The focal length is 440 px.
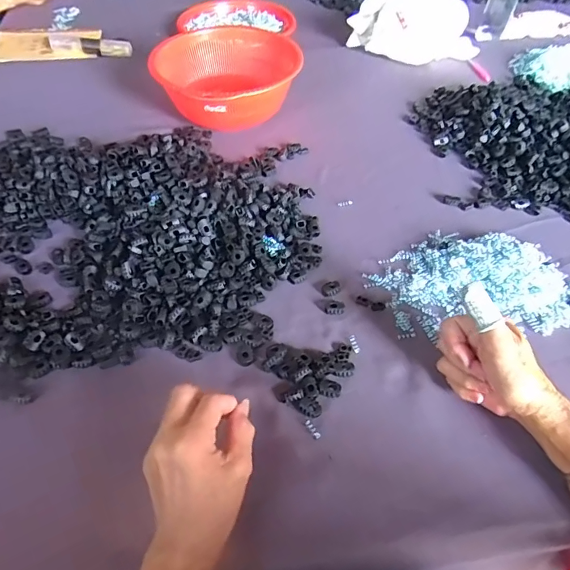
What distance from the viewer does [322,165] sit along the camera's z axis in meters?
0.670

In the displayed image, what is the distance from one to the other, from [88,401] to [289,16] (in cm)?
93.2

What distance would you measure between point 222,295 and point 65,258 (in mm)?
207

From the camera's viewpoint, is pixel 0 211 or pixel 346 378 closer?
pixel 346 378

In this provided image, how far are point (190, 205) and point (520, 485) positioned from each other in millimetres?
463

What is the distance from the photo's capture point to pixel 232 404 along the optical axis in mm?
362

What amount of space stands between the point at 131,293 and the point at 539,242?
0.515 m

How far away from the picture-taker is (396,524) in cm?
38.3

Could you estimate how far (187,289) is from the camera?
493 millimetres

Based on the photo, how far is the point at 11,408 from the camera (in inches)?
16.59

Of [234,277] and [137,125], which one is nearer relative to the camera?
[234,277]

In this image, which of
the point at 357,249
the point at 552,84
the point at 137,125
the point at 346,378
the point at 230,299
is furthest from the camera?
the point at 552,84

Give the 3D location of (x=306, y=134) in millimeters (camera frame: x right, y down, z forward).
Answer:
(34, -241, 717)

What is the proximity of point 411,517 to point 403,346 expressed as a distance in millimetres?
166

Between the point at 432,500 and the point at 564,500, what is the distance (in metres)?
0.113

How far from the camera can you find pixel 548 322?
19.58 inches

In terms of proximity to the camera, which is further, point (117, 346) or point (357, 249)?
point (357, 249)

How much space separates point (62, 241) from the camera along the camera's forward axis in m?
0.557

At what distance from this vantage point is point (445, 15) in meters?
0.859

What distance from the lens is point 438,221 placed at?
1.988 feet

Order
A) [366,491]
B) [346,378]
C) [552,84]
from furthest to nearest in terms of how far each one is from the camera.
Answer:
1. [552,84]
2. [346,378]
3. [366,491]

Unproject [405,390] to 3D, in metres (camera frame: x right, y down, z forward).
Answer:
(0.119, 0.105, 0.438)

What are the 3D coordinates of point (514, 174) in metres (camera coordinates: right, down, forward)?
(0.329, -0.159, 0.648)
